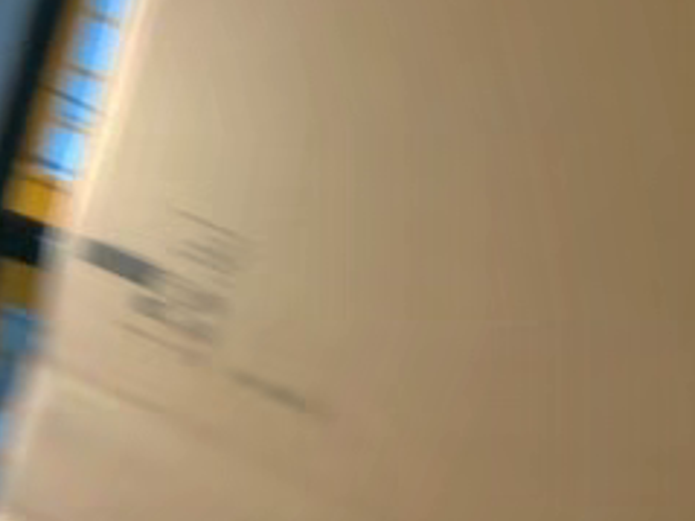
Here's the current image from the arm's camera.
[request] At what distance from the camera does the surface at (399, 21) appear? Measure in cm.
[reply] Maybe 67.5 centimetres.
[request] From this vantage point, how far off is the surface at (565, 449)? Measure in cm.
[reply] It's about 64.9 centimetres away.
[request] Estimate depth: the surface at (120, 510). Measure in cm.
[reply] 77.8 centimetres.
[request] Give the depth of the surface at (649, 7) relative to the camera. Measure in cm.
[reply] Estimated at 61.4 centimetres.
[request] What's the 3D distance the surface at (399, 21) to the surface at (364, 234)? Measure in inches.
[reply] It's about 6.0 inches.
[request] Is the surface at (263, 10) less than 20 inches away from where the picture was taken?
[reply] Nope.
